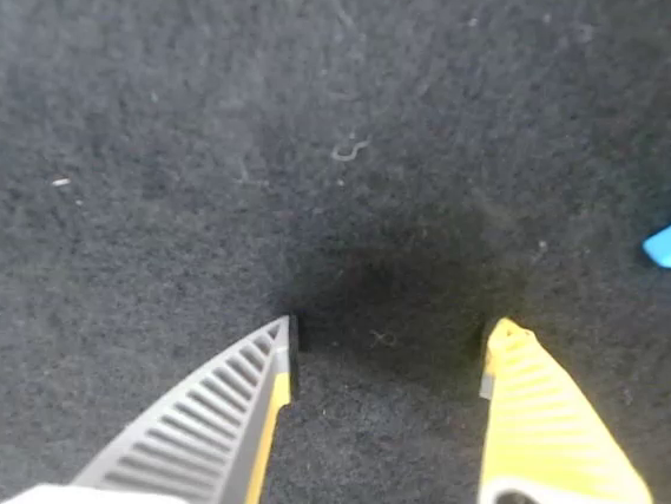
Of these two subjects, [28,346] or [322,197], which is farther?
[28,346]

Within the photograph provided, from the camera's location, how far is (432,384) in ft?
0.397

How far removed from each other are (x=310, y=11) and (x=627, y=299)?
80mm

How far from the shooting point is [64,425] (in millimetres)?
133

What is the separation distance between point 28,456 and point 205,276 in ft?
0.268

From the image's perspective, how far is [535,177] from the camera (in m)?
0.093

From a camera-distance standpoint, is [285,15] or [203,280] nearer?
[285,15]

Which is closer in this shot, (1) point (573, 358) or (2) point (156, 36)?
(2) point (156, 36)

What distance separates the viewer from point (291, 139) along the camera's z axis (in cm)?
9.0

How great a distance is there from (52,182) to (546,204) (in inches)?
3.47

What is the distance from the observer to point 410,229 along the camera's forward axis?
99 millimetres

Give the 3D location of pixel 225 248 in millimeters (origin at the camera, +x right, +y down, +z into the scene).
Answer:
(-21, -1, 102)

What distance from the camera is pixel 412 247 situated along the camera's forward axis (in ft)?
0.332

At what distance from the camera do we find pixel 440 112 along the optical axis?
0.087 meters

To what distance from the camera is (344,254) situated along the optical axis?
102 mm

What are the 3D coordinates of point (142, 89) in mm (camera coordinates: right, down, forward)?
(-31, -26, 86)

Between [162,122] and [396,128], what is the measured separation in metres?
0.039

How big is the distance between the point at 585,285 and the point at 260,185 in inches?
2.56

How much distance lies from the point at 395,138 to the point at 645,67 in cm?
3.9

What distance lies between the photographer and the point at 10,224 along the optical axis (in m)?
0.101

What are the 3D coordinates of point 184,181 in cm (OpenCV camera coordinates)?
(-2.7, -1.3, 9.5)
